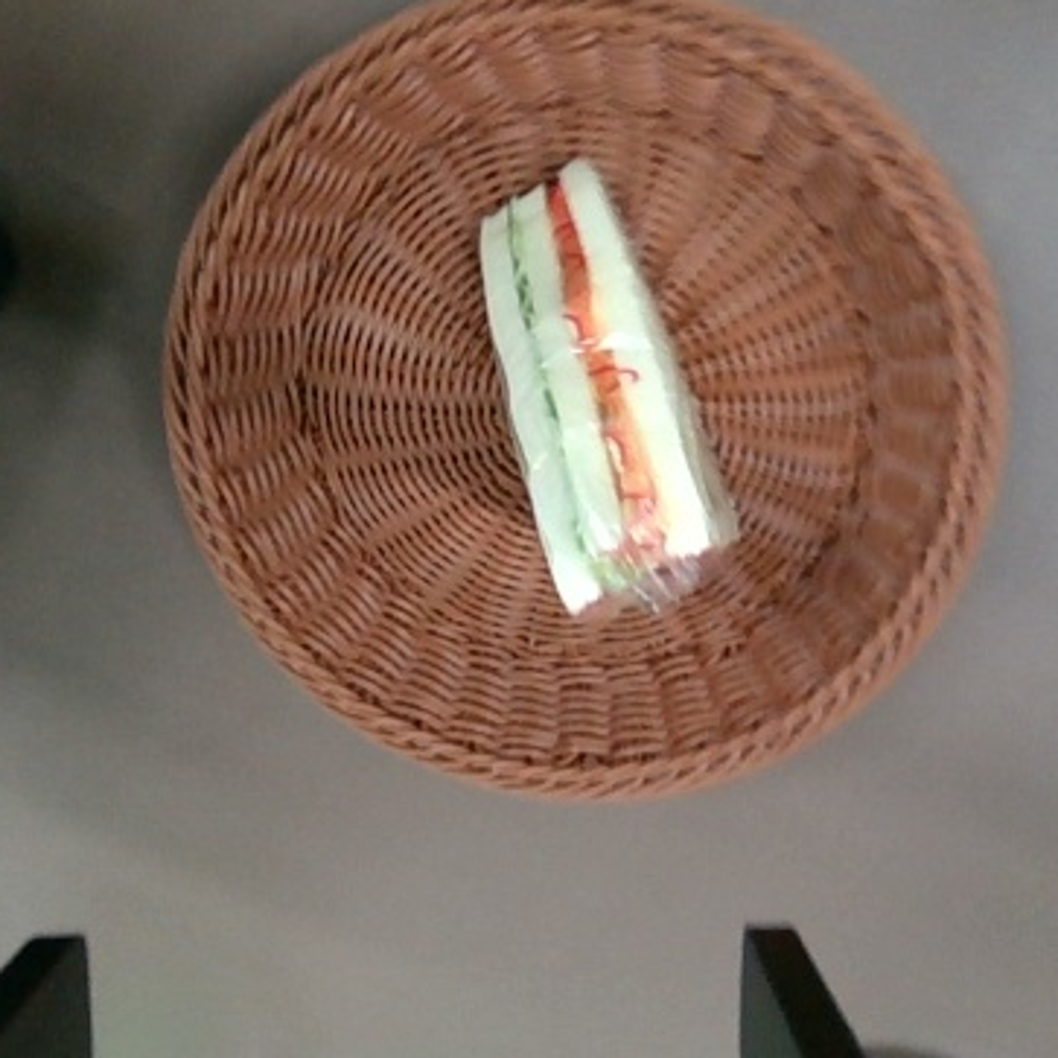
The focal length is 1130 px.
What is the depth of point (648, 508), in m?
0.333
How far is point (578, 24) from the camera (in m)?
0.361
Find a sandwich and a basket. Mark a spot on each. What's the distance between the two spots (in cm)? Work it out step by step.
Sandwich: at (607, 392), depth ≈ 34.6 cm
Basket: at (333, 441), depth ≈ 45.0 cm
Gap across the image ≈ 10.6 cm
Depth gap = 45.0 - 34.6 = 10.4 cm
Straight-line distance = √(gap across the image² + depth gap²) = √(10.6² + 10.4²) = 14.8 cm
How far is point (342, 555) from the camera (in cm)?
45.7
